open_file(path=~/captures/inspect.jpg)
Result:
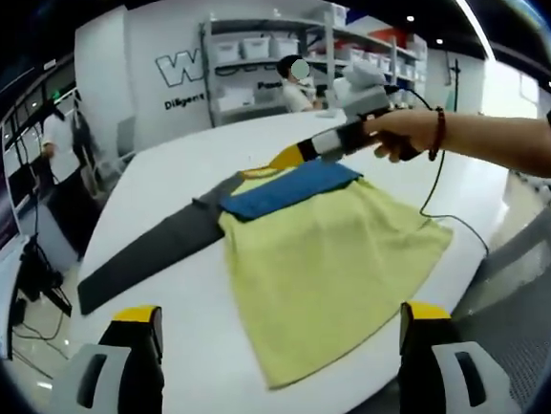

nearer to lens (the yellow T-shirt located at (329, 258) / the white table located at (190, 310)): white table
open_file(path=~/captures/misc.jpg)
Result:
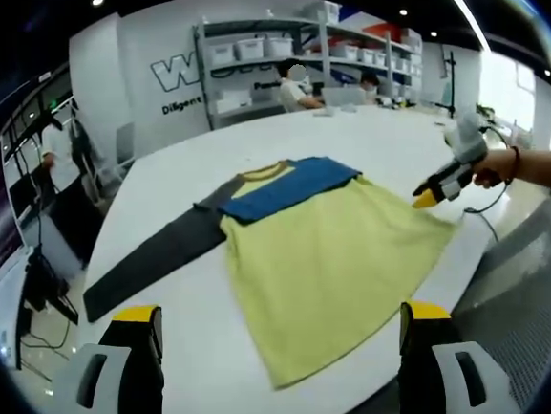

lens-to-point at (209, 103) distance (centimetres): 211.6
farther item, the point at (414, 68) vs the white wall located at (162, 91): point at (414, 68)
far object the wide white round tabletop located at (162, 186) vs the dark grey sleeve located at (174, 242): wide white round tabletop
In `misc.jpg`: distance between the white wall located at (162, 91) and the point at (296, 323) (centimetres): 274.0
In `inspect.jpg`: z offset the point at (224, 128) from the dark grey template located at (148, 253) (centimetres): 69.5
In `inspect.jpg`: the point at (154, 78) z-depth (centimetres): 178.5
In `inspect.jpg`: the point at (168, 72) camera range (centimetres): 183.9
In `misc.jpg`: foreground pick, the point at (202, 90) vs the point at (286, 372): point at (286, 372)
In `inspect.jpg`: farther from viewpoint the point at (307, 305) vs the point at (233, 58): point at (233, 58)
